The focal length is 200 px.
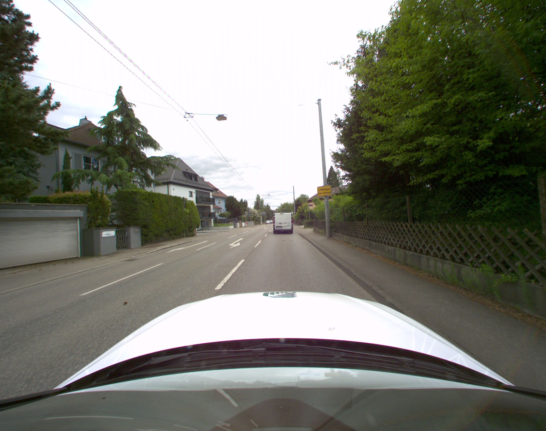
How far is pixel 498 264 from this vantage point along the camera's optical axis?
2957 millimetres

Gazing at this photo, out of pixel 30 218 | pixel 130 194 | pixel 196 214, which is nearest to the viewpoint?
pixel 30 218

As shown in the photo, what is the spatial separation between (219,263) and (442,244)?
19.9ft

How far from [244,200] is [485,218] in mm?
74890

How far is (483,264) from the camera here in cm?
305

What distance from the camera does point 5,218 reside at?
26.7 ft

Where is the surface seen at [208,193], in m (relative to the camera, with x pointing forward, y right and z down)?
(38.88, -13.07, -4.01)

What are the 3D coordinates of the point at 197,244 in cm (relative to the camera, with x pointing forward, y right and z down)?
(1323, -516, 193)

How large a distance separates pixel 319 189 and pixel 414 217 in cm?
662

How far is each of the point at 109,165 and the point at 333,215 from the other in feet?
56.1

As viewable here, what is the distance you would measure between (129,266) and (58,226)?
17.7 ft

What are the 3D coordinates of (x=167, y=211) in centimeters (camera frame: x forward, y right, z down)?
(1556, -832, -20)

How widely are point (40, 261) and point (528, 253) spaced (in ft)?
50.3

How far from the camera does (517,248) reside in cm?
287

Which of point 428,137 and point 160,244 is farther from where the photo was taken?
point 160,244

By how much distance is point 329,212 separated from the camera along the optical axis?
50.0ft

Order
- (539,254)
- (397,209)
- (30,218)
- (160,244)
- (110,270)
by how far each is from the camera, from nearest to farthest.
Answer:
(539,254) → (397,209) → (110,270) → (30,218) → (160,244)

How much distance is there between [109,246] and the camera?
10.7m

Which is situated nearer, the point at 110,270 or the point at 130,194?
the point at 110,270

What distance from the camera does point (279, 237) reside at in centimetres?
1511

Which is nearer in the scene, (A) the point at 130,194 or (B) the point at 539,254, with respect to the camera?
(B) the point at 539,254

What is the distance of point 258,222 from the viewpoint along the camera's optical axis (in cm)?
7225

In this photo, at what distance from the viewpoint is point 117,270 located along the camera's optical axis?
7.06 metres
